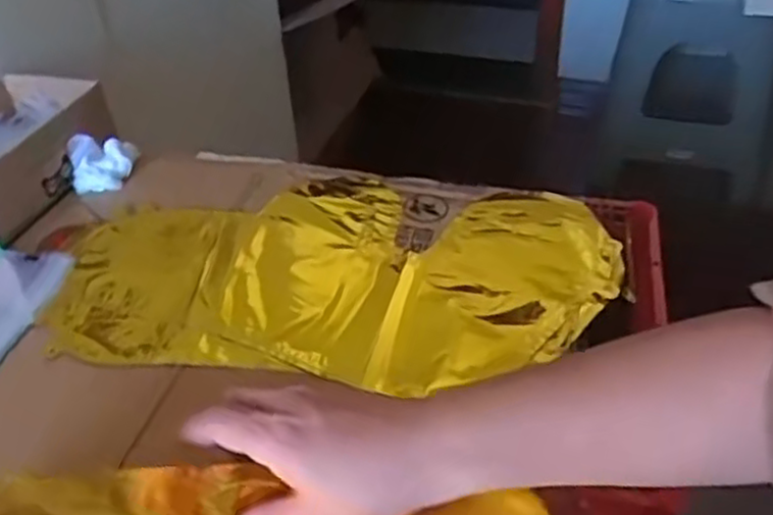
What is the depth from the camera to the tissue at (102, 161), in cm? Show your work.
Edge pixels: (66, 157), (139, 157)
Actual span parallel to the image plane: about 6.8 cm
Span in the image = 139 - 66 = 73 px
Focal length: about 740 px
Depth = focal length * actual span / span in the image = 740 * 6.8 / 73 = 68.9 cm
